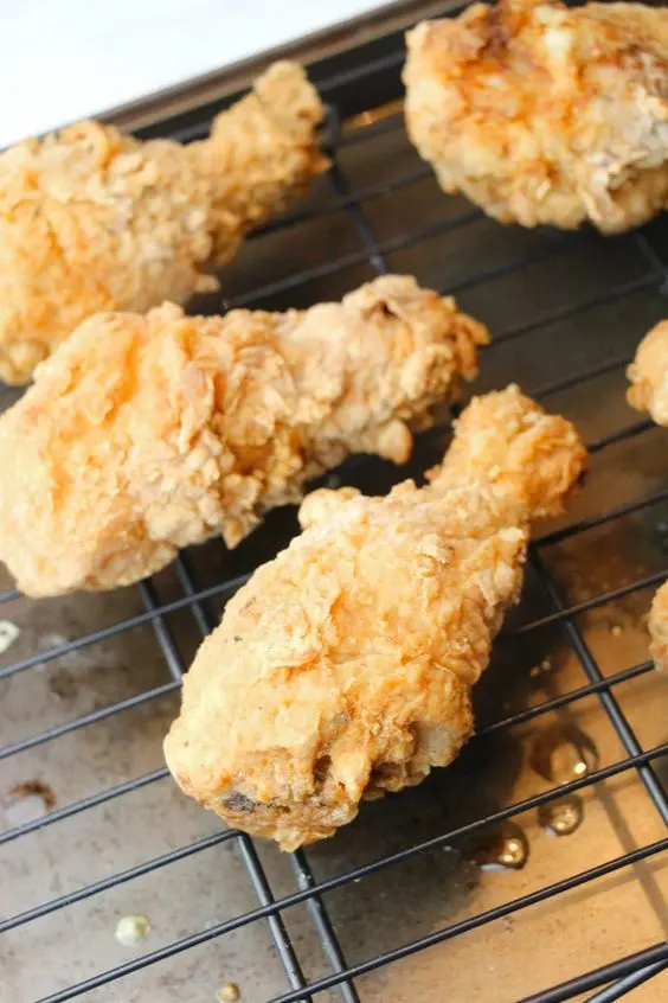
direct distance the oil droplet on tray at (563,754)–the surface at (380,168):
189 millimetres
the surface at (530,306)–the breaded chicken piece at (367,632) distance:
144 millimetres
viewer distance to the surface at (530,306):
467 millimetres
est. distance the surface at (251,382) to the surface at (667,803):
140 millimetres
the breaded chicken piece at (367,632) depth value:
361 millimetres
